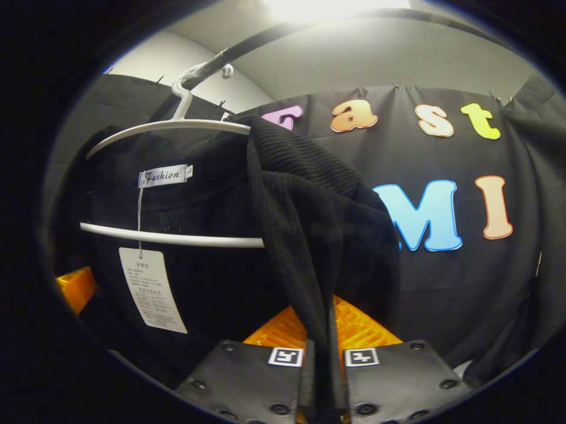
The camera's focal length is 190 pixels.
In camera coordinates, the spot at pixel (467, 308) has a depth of 0.35 m.
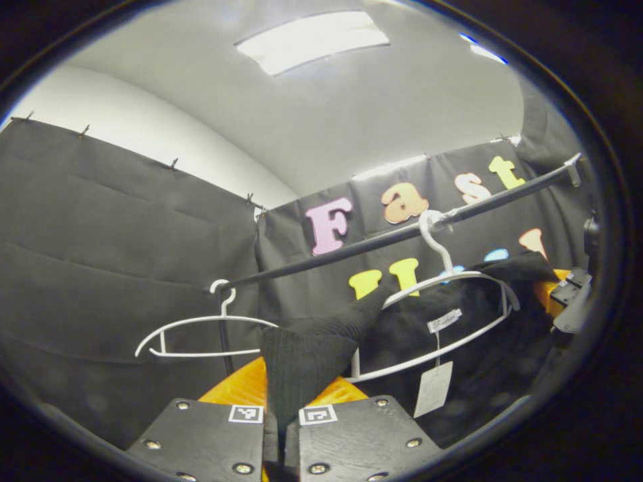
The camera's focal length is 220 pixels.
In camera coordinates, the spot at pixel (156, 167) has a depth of 0.86 m.
